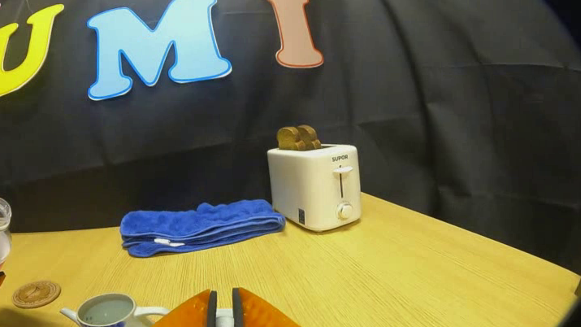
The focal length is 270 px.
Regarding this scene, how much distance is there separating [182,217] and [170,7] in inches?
25.79

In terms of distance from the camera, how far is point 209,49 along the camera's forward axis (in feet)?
1.99

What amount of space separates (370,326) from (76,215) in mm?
725

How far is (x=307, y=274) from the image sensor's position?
32.9 cm

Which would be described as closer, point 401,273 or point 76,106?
point 401,273

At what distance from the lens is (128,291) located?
266 mm

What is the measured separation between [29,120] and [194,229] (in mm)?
575

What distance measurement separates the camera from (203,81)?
1.994 ft

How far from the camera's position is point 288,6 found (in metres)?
0.69

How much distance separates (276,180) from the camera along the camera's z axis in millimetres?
614

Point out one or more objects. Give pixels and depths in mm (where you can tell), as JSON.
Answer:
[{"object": "teapot", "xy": [110, 319]}, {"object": "coaster", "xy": [36, 294], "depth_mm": 191}, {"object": "lid", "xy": [225, 324]}]

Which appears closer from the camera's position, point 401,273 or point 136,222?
point 401,273

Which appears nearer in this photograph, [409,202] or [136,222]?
[136,222]

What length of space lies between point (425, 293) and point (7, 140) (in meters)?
0.98

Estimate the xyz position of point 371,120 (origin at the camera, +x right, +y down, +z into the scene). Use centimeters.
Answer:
(25.2, -14.5, 75.6)

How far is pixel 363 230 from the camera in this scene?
0.47 meters

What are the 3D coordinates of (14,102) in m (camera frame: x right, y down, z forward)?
(-0.725, -0.220, 0.382)

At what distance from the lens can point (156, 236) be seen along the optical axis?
436 millimetres
